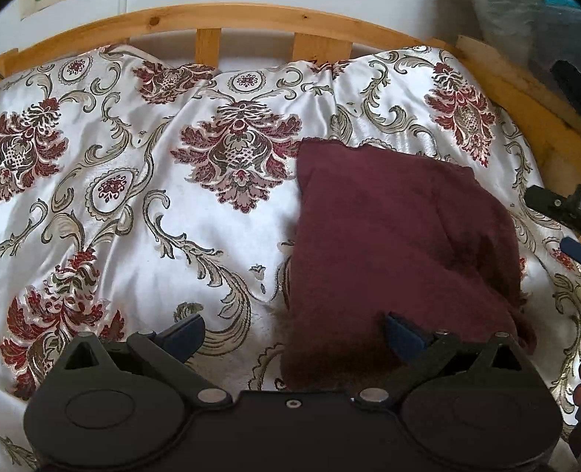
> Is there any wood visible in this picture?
Yes, a light wooden rail with short posts runs along the top.
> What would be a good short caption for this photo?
Maroon cloth on an ornate patterned bedspread
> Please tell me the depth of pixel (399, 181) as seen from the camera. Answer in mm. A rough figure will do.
~288 mm
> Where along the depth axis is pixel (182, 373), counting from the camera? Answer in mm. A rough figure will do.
~67 mm
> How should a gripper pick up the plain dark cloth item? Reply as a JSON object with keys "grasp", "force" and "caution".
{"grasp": "pinch a raised fold or edge of the cloth", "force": "gentle but firm enough that the fabric does not slip", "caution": "avoid catching the patterned fabric underneath"}
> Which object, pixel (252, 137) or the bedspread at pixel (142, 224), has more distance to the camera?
pixel (252, 137)
